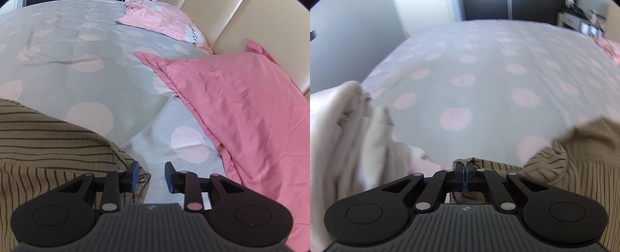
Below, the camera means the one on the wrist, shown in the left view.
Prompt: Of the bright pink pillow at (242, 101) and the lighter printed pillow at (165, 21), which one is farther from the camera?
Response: That would be the lighter printed pillow.

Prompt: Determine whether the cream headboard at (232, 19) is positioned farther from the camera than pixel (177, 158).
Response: Yep

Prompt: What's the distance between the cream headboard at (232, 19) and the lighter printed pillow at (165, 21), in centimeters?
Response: It comes to 31.7 centimeters.

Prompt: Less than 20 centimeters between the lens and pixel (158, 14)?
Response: Nope

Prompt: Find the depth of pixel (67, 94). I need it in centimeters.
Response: Its depth is about 19.8 centimeters.

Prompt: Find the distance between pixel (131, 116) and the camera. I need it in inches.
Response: It's 8.6 inches away.

